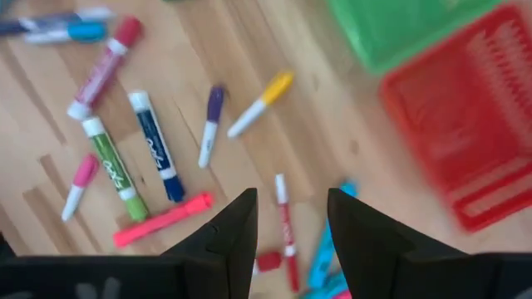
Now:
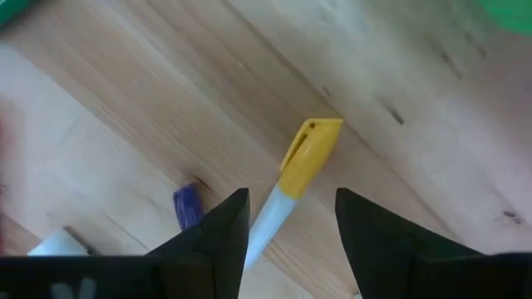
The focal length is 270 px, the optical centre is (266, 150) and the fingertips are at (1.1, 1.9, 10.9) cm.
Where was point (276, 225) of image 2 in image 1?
[252, 116]
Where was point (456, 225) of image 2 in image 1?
[329, 143]
